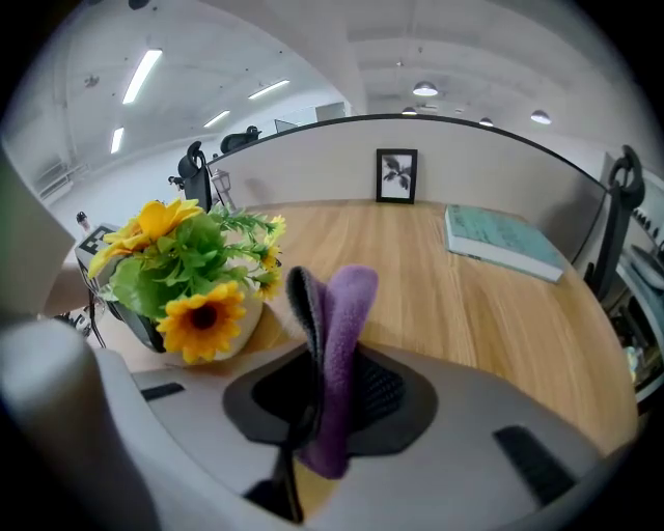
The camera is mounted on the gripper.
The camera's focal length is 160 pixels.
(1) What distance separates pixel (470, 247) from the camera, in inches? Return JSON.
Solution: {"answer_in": 8.1}
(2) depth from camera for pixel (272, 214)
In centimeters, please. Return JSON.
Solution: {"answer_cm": 48.2}
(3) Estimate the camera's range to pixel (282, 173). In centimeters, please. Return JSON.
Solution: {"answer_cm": 49.9}
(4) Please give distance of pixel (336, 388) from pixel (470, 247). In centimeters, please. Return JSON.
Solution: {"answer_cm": 27.6}
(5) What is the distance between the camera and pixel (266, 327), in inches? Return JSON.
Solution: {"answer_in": 6.6}
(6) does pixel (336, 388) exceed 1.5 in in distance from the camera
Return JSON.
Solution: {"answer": true}
